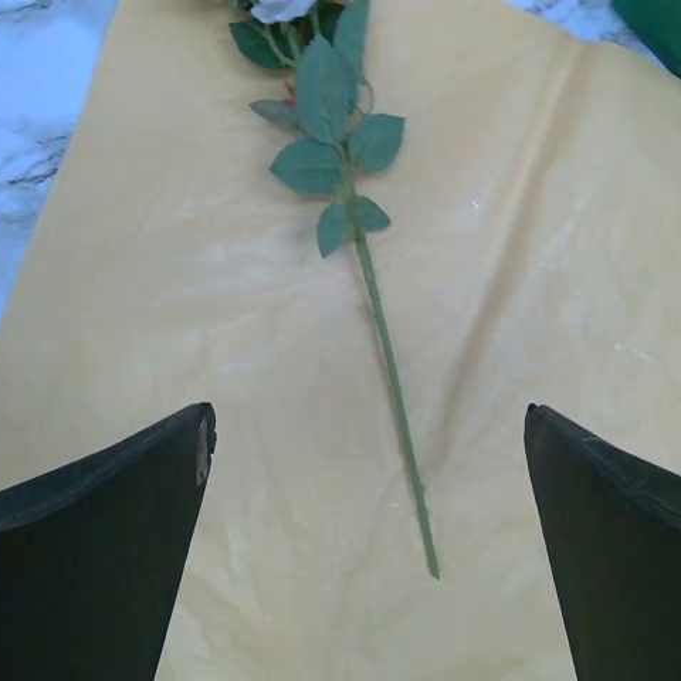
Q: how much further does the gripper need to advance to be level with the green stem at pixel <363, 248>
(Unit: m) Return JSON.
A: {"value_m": 0.191}
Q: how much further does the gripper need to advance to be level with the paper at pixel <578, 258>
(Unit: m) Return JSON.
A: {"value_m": 0.202}
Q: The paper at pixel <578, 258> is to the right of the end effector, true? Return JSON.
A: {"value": true}
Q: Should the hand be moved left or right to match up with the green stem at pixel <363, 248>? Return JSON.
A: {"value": "left"}
